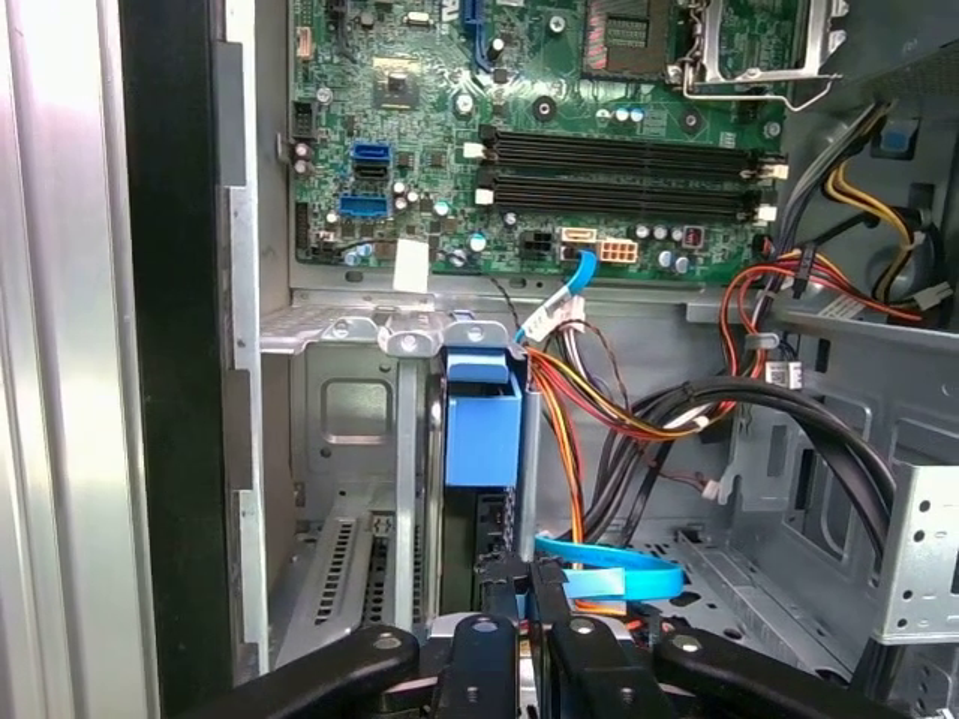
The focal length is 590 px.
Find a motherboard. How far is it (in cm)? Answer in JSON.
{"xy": [517, 135], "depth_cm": 29.2}
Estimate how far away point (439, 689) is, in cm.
9.0
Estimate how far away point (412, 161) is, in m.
0.293
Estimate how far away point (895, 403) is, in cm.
23.3
